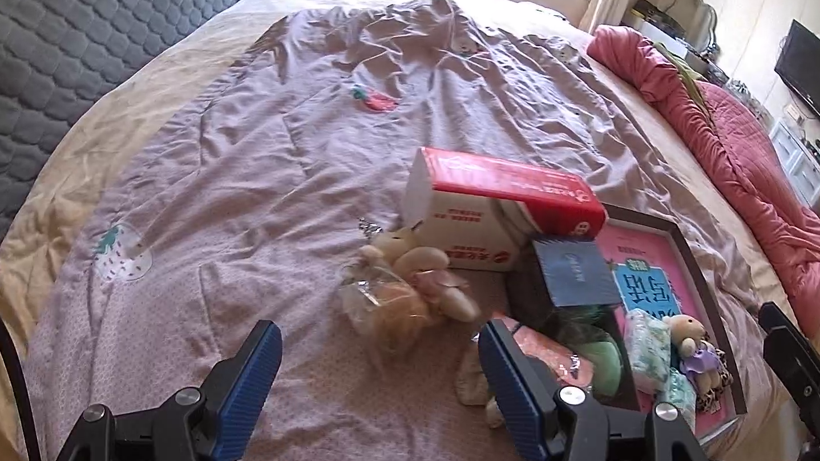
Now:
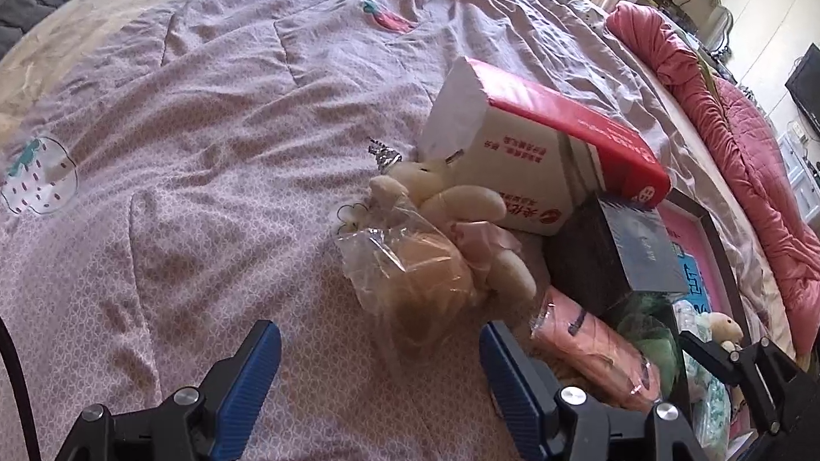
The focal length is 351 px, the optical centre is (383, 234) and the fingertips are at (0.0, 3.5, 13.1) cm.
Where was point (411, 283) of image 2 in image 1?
[385, 313]
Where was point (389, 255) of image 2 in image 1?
[370, 298]
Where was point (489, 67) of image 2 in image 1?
[443, 151]
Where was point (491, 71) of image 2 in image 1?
[441, 157]
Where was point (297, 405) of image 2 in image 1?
[319, 393]
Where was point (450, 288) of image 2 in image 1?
[410, 314]
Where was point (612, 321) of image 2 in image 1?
[550, 331]
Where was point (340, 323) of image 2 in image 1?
[346, 343]
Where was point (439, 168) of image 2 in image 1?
[407, 234]
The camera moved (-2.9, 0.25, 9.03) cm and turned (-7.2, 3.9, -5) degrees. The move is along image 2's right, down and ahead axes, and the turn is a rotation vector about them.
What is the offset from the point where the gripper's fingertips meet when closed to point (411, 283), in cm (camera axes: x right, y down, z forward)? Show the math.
In image 1: (385, 313)
Lens distortion: small
Without the rotation = (385, 313) rotated by (7.2, -3.9, 5) degrees = (356, 267)
Parallax in x = 356 − 411 = -55 px
Pixels from centre = 356 − 383 = -27 px
Depth = (focal length × move right − pixels from centre × move ahead) / parallax = (351 × (-2.9) − (-27) × 9.03) / (-55) = (-1017.9 − (-243.81)) / (-55) = -774.09 / (-55) = 14.1 cm
Right of the camera = (x − centre x) × depth / focal length = (411 − 383) × 14.1 / 351 = 1.1 cm
Down from the camera = (y − centre y) × depth / focal length = (283 − 234) × 14.1 / 351 = 2.0 cm
Offset = (right, down, depth) − fingertips = (1.1, 2.0, 14.1) − (0.0, 3.5, 13.1) = (1.1, -1.5, 1.0) cm
If I closed now, would that point be between the fingertips? maybe
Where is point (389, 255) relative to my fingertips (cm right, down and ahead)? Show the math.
In image 1: (370, 298)
Lens distortion: small
Without the rotation = (370, 298) rotated by (7.2, -3.9, 5) degrees = (343, 251)
Parallax in x = 343 − 389 = -46 px
Pixels from centre = 343 − 383 = -40 px
Depth = (focal length × move right − pixels from centre × move ahead) / parallax = (351 × (-2.9) − (-40) × 9.03) / (-46) = (-1017.9 − (-361.2)) / (-46) = -656.7 / (-46) = 14.3 cm
Right of the camera = (x − centre x) × depth / focal length = (389 − 383) × 14.3 / 351 = 0.2 cm
Down from the camera = (y − centre y) × depth / focal length = (255 − 234) × 14.3 / 351 = 0.9 cm
Offset = (right, down, depth) − fingertips = (0.2, 0.9, 14.3) − (0.0, 3.5, 13.1) = (0.2, -2.6, 1.2) cm
If I closed now, would that point be between the fingertips? no
